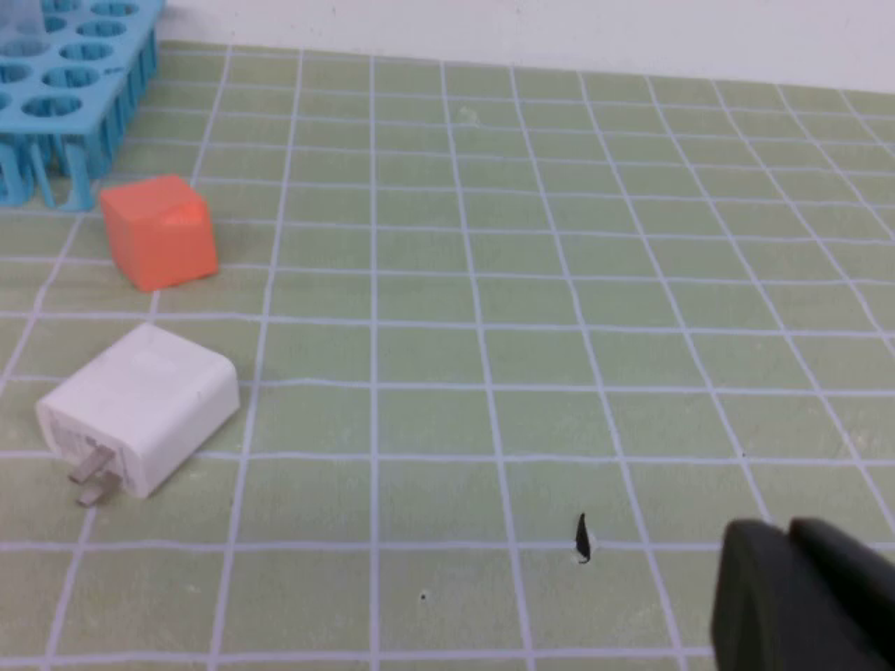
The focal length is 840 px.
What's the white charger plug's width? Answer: 6.4 cm
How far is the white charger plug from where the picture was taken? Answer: 29.5 cm
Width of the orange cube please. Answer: 5.0 cm
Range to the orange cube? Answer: 37.0 cm
